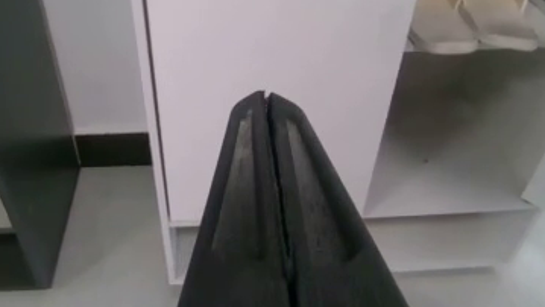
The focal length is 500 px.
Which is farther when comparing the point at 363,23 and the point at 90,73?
the point at 90,73

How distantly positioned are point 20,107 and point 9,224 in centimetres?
14.8

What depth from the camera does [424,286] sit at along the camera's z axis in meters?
0.771

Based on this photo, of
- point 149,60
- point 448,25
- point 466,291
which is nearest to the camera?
point 149,60

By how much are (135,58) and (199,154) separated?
11.64 inches

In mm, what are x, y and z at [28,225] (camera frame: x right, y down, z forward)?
(-318, 94, 632)

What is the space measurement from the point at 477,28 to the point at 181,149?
1.177ft

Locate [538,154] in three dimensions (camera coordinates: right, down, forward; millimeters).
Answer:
(332, 0, 674)

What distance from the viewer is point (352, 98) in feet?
1.735

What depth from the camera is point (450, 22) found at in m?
0.601

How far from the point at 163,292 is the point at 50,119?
307mm

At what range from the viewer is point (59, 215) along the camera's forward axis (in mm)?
767

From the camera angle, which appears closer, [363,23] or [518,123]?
[363,23]

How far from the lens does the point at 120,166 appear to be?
89.3cm

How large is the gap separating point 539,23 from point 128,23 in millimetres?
543

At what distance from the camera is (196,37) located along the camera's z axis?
0.459m

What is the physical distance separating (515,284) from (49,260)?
681 mm

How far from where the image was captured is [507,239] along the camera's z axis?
0.778 m

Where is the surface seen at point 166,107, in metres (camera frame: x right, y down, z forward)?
(-0.111, -0.047, 0.508)

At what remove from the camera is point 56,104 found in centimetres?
75.9

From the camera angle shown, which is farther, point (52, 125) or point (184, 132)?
point (52, 125)

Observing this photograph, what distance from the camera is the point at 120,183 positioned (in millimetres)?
861

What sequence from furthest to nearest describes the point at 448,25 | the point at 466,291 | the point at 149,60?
the point at 466,291 → the point at 448,25 → the point at 149,60
